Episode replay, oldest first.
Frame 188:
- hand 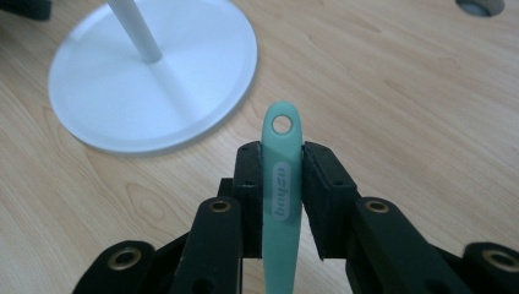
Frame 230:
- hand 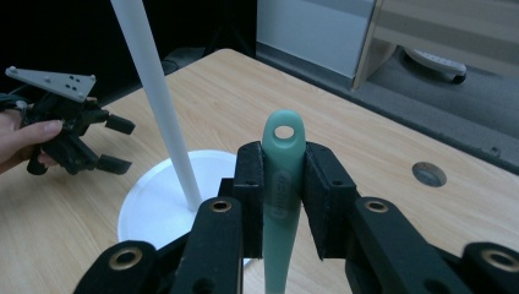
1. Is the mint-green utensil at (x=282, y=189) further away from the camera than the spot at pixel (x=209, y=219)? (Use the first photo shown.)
yes
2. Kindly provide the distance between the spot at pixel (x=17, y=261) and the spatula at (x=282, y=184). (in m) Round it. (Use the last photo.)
0.39 metres
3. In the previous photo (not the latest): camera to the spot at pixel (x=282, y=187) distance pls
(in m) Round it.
0.11 metres
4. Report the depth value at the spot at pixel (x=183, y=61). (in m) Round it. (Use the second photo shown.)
1.75 metres
